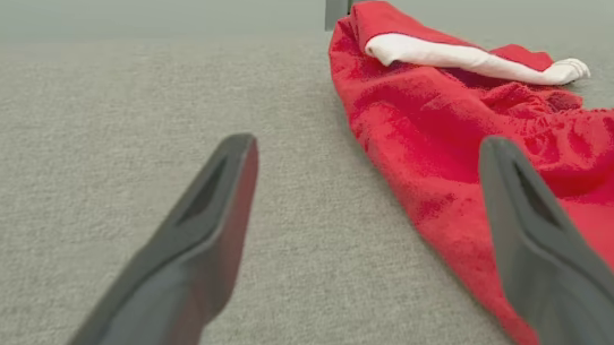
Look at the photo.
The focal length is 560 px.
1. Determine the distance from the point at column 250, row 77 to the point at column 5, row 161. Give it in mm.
156
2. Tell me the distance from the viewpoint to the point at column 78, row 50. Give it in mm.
420
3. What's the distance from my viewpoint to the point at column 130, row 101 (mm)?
354
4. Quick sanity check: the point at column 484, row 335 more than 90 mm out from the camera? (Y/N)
Y
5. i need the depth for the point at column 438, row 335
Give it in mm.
224
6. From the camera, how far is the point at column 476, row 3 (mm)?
788
